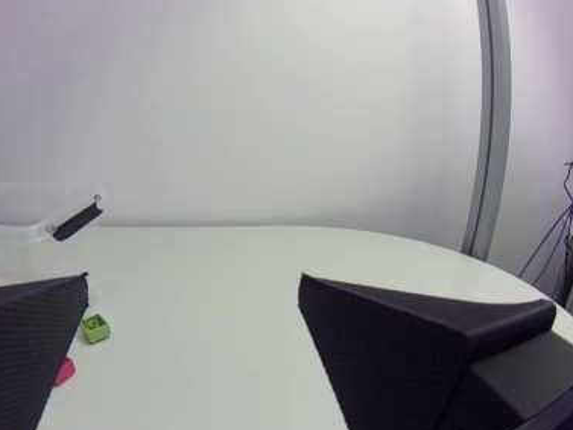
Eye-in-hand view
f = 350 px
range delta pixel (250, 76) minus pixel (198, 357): 13in
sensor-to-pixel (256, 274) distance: 23in
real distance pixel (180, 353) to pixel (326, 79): 25in
